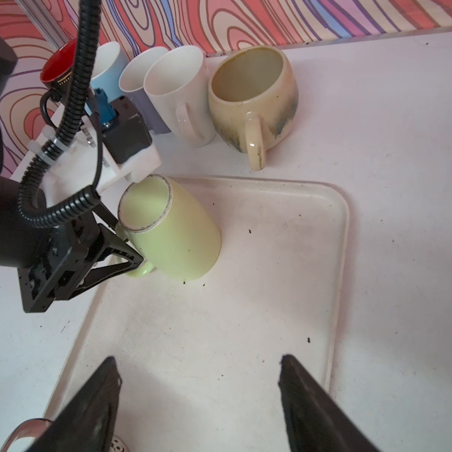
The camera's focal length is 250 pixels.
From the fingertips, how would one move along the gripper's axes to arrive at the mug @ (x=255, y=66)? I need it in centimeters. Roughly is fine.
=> 8 cm right, 11 cm up, 28 cm forward
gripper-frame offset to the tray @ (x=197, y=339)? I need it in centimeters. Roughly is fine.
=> 1 cm right, 13 cm down, 12 cm forward
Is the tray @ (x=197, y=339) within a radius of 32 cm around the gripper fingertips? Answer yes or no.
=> Yes
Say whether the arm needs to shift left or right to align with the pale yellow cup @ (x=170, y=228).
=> Left
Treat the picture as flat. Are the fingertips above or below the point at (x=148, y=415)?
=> Above
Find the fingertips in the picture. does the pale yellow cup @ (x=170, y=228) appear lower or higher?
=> Higher
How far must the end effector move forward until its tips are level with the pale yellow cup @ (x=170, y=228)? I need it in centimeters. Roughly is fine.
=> ~14 cm
